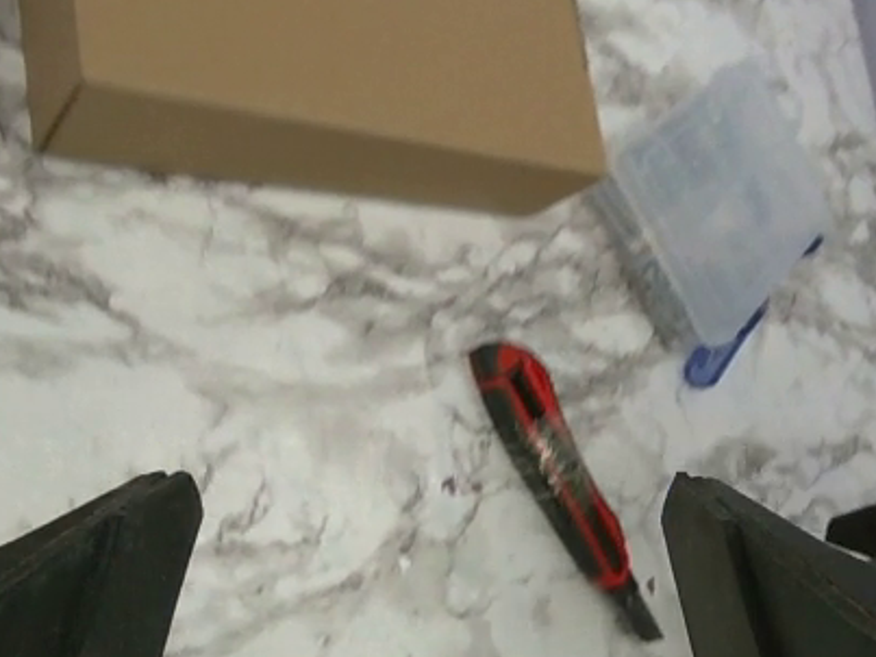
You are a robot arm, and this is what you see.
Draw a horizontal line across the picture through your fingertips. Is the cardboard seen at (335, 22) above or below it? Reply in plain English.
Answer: In the picture, the cardboard seen at (335, 22) is above the fingertips.
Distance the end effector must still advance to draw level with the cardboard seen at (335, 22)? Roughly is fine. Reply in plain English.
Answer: Around 26 cm forward.
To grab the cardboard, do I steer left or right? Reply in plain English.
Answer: For the cardboard, it's left.
